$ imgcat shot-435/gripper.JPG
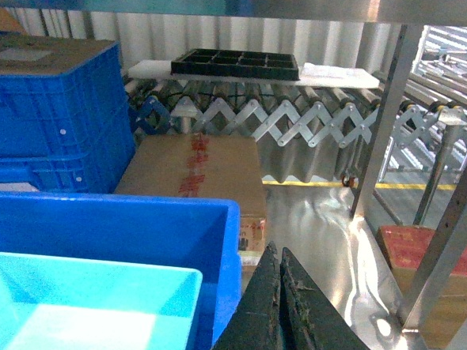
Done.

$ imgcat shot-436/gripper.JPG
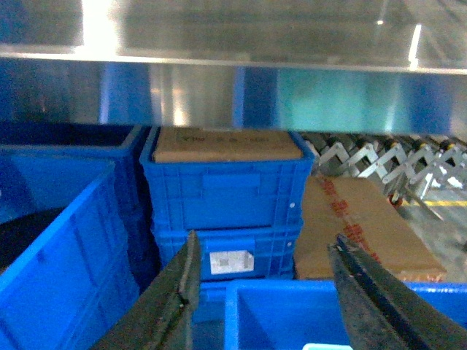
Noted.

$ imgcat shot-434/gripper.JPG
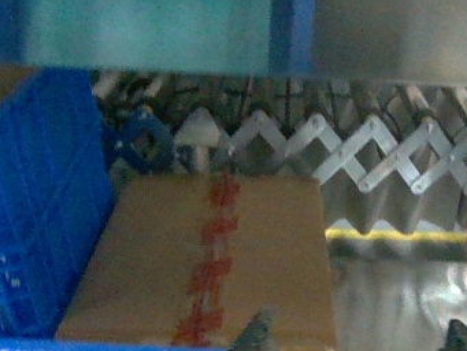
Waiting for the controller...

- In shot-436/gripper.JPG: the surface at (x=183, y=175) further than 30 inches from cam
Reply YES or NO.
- NO
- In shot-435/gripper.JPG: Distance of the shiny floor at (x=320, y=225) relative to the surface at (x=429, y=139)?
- roughly 21.8 inches
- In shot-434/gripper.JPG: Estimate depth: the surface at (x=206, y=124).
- roughly 43.7 inches
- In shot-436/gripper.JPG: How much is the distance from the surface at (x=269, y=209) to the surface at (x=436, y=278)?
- roughly 19.8 inches
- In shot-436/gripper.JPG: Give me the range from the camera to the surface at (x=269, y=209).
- roughly 23.5 inches
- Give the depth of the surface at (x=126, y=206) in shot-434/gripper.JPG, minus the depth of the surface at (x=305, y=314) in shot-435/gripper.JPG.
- 37.8 inches
